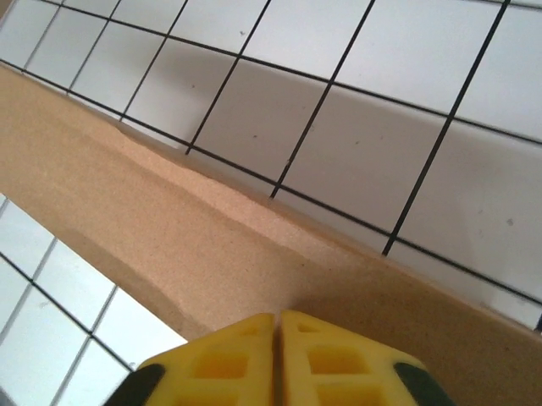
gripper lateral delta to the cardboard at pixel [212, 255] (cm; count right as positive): -2.3
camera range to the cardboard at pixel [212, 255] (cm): 11.7
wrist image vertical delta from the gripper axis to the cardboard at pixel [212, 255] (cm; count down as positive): -0.5
